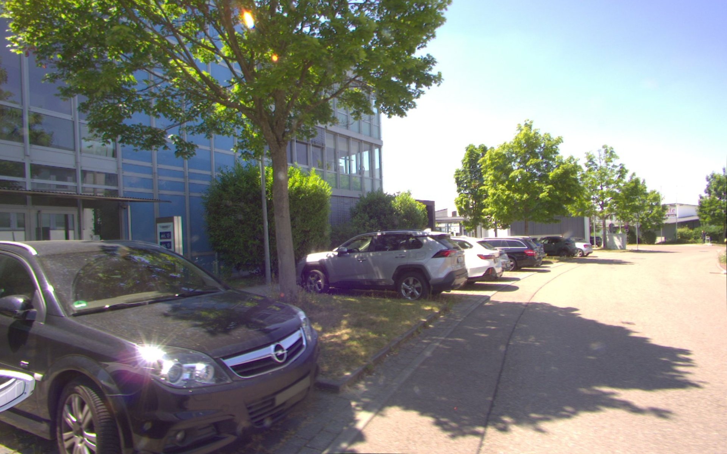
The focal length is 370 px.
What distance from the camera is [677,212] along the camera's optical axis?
53.1 metres

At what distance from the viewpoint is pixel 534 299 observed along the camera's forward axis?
9.38 meters

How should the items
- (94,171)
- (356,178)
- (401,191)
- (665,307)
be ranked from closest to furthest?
(665,307) < (94,171) < (401,191) < (356,178)

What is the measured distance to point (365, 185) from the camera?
24105 millimetres

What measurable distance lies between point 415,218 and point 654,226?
49.0 meters

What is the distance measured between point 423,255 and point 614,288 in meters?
6.96

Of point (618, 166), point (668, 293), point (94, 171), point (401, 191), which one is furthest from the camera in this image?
point (618, 166)

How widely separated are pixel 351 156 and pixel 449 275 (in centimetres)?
1617

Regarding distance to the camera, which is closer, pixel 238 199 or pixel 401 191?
pixel 238 199

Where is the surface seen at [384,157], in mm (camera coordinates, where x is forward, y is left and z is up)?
(25844, -1390, 5131)

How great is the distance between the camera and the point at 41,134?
1259cm

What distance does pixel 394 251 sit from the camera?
9.92 metres

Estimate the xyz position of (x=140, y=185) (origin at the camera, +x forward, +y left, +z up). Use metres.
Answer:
(12.72, 7.65, 1.58)

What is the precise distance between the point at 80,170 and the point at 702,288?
19.2m

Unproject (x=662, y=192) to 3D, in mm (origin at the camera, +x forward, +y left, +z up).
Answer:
(52154, -41810, 5565)

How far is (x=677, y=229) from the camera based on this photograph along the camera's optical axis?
53067 mm

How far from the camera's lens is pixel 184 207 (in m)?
14.1

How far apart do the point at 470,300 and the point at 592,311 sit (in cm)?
253

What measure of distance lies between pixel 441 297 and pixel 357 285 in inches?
85.1

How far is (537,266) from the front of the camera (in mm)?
16585

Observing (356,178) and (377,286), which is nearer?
(377,286)

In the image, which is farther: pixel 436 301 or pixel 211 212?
pixel 211 212

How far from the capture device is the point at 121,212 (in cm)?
1210
